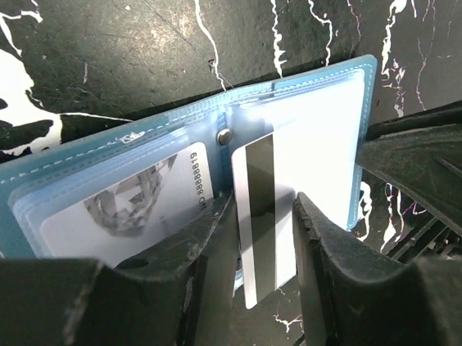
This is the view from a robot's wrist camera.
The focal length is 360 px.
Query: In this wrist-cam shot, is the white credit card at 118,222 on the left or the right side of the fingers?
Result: For alignment with the white credit card at 118,222, the direction of travel is left.
